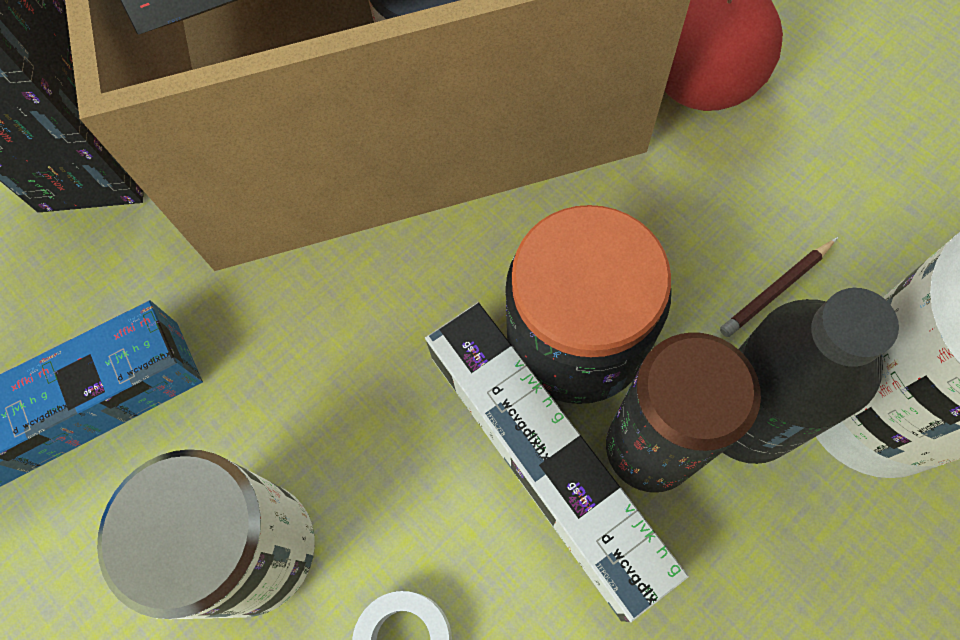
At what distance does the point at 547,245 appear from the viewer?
0.400 meters

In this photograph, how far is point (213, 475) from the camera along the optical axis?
0.356 metres

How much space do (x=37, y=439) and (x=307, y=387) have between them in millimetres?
152

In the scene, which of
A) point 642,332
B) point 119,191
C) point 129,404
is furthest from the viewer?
point 119,191

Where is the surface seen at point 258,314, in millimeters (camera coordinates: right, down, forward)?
(-142, -4, 502)

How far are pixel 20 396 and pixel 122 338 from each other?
6.4 centimetres

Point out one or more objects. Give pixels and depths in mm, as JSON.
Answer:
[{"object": "pencil", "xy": [775, 290], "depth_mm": 485}, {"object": "bottle", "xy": [814, 368], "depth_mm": 336}]

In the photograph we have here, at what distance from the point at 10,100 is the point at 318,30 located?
0.736ft

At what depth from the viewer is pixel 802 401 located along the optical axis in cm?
34.8

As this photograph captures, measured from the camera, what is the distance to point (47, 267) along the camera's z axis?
1.707ft

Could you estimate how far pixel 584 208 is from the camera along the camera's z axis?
16.01 inches

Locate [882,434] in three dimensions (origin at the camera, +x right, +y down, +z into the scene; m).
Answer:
(0.204, 0.058, 0.396)

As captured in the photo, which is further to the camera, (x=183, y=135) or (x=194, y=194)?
(x=194, y=194)

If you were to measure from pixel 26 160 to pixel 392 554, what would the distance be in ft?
1.067

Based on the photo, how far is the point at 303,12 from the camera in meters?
0.582

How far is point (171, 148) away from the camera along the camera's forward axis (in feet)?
1.283

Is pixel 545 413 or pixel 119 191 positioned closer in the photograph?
pixel 545 413

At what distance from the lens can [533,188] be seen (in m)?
0.526
